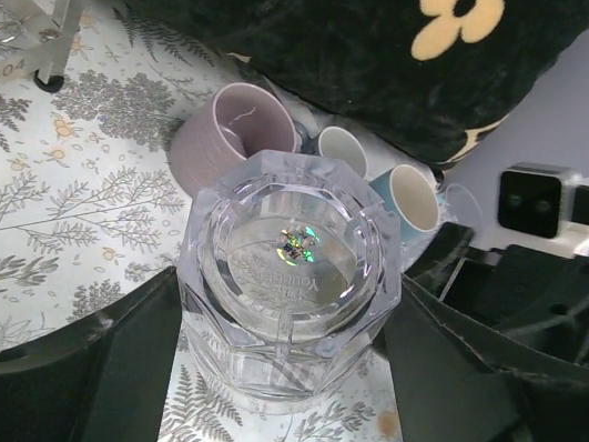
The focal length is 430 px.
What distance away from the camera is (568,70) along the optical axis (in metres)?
0.62

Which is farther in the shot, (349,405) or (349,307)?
(349,405)

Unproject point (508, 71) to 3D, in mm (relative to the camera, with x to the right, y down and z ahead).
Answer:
(256, -178, 516)

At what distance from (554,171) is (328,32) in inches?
9.92

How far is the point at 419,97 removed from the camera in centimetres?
50.4

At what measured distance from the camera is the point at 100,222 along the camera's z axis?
364 millimetres

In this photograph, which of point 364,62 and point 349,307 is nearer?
point 349,307

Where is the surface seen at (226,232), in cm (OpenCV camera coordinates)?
(-1.9, 0.3, 12.1)

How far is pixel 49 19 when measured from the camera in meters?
0.32

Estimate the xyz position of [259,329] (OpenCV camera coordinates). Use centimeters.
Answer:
(-0.9, 2.9, 11.4)

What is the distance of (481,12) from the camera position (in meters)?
0.45

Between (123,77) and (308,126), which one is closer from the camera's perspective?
(123,77)

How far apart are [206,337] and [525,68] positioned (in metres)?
0.55

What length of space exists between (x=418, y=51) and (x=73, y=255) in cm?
38.7

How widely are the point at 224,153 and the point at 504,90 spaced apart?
375mm

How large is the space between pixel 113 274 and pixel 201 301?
27.2cm

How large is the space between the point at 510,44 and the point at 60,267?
0.51m

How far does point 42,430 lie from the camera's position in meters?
0.07

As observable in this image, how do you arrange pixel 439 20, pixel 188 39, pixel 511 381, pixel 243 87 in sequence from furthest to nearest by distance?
pixel 188 39
pixel 439 20
pixel 243 87
pixel 511 381

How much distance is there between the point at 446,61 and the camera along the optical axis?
0.47m

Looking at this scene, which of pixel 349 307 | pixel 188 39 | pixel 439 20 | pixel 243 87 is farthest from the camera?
pixel 188 39

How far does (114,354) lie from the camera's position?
3.61 inches

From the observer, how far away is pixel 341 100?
0.51 meters
